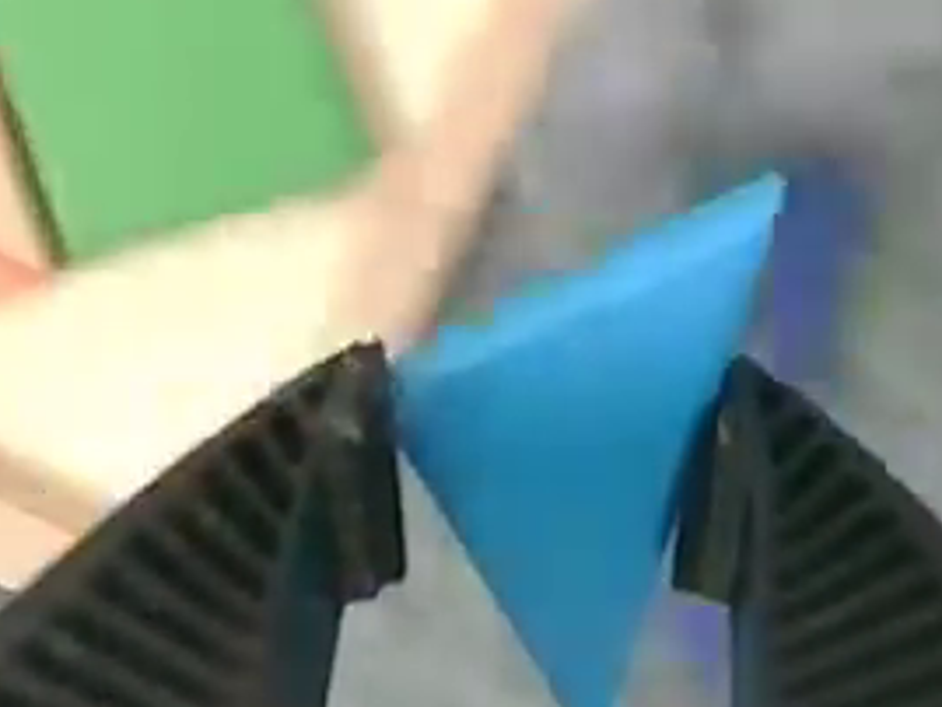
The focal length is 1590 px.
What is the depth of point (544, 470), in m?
0.122
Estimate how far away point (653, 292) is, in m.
0.117
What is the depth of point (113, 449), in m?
0.189
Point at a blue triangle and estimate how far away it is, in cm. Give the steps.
Position in the image: (604, 421)
Edge pixels: (396, 364), (685, 461)
Size in pixels = √((685 − 396)² + (461 − 364)²) = 305 px
True size ≈ 2.4 cm
Depth = focal length × true size / size in pixels = 1590 × 2.4 / 305 = 12.5 cm
